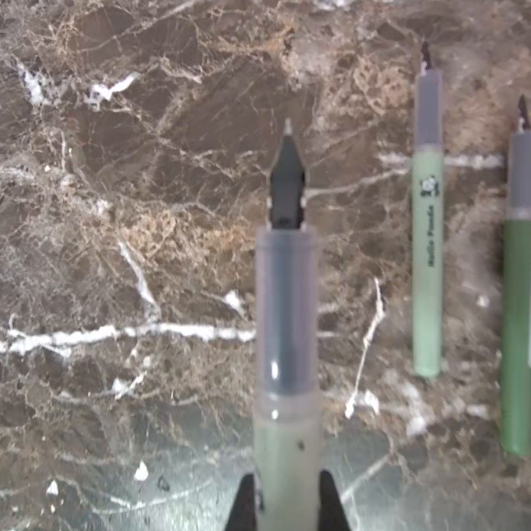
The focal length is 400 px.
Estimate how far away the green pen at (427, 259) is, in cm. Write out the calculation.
Actual span ≈ 12.2 cm
Endpoints: (427, 45), (427, 377)
Apparent span = 377 - 45 = 332 px
Distance = focal length · actual span / apparent span = 400 · 12.2 / 332 = 14.7 cm
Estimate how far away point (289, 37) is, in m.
0.180
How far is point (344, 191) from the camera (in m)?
0.172
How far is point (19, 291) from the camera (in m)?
0.211
